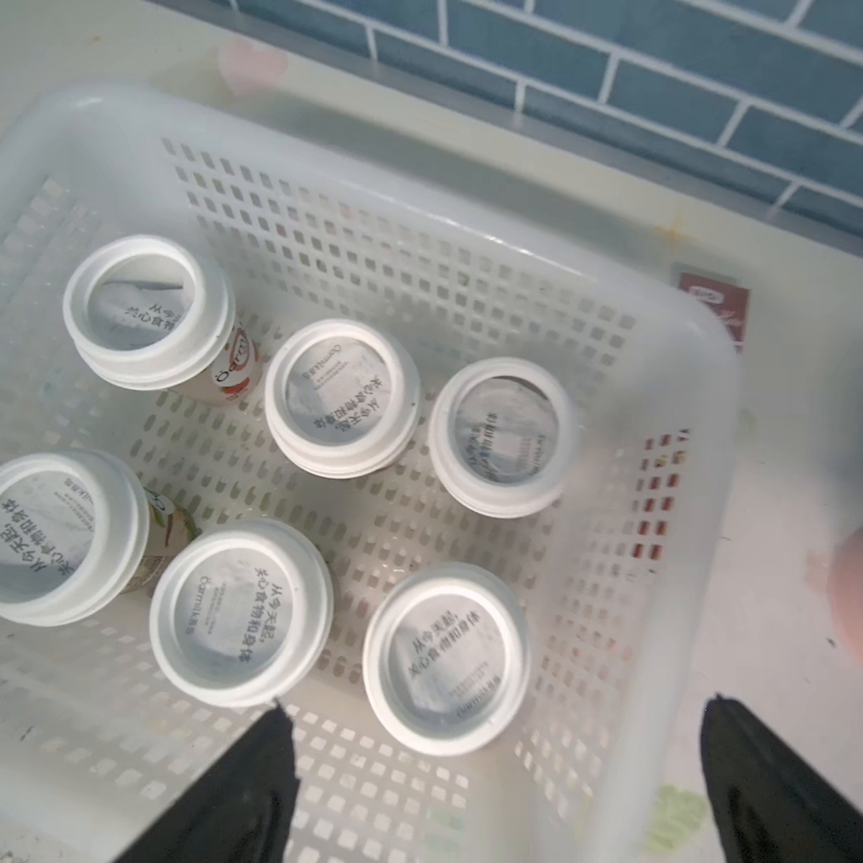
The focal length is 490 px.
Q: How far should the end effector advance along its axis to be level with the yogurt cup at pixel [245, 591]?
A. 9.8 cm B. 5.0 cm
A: A
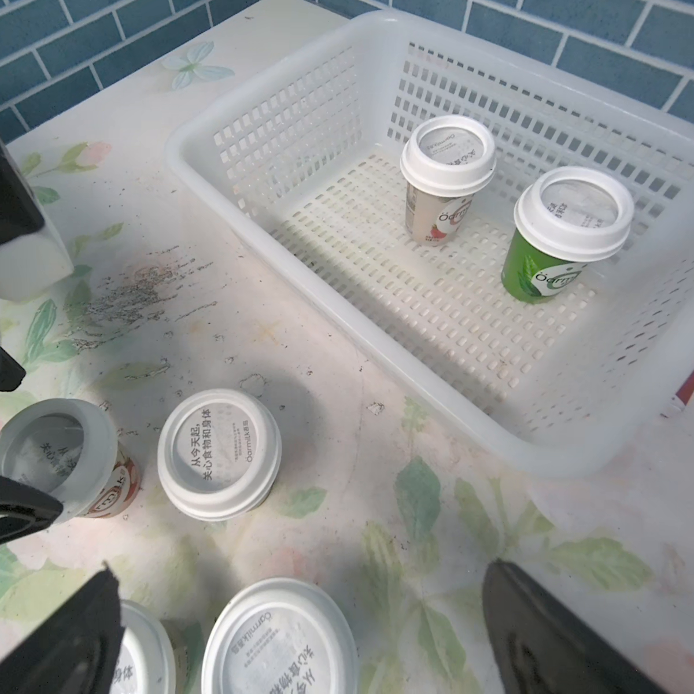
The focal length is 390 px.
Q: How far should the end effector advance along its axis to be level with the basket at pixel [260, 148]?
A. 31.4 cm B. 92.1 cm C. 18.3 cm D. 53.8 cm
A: A
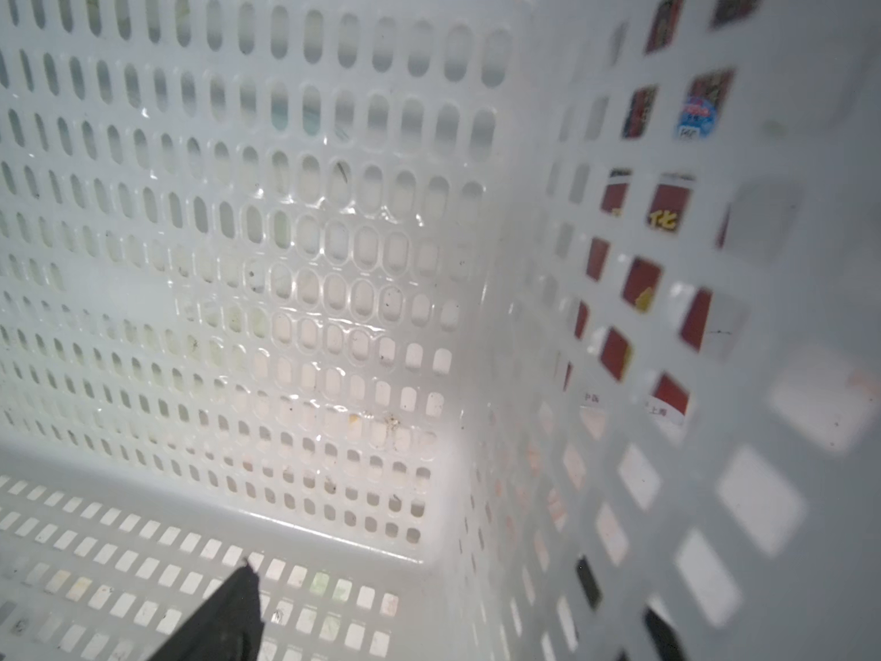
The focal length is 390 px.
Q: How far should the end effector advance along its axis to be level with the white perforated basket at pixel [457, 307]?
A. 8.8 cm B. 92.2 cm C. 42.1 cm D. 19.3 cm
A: A
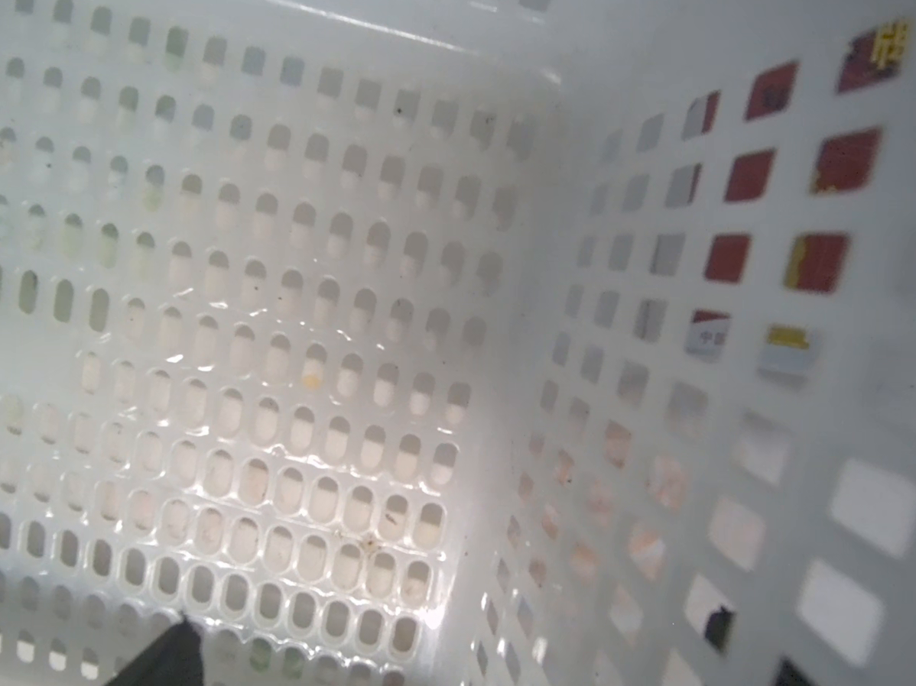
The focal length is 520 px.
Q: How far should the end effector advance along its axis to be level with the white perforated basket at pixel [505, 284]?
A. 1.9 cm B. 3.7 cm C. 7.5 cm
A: C
